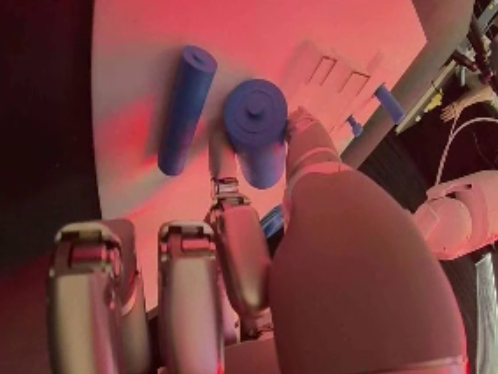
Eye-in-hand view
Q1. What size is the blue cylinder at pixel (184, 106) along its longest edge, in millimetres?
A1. 49 mm.

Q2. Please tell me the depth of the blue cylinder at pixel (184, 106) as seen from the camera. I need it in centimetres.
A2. 8.4 cm.

